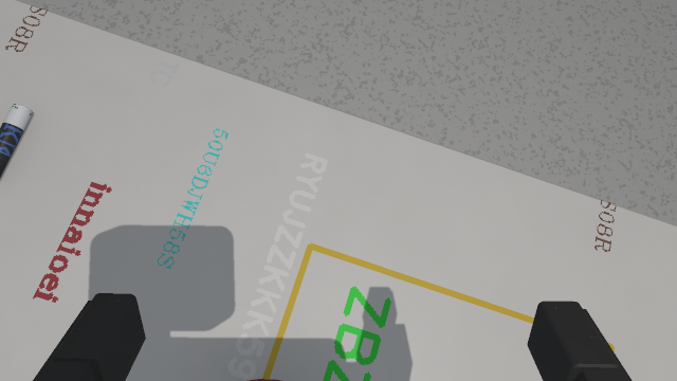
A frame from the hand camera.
the battery @ 12,131 L/R of the gripper	left
required end effector move to reach the spot at 26,105 (centimetres; use signs: + is right and up and forward)	-17.8, 0.5, 16.6
the spot at 563,260 offset left or right of the gripper (centimetres; use signs: + is right)	13.3
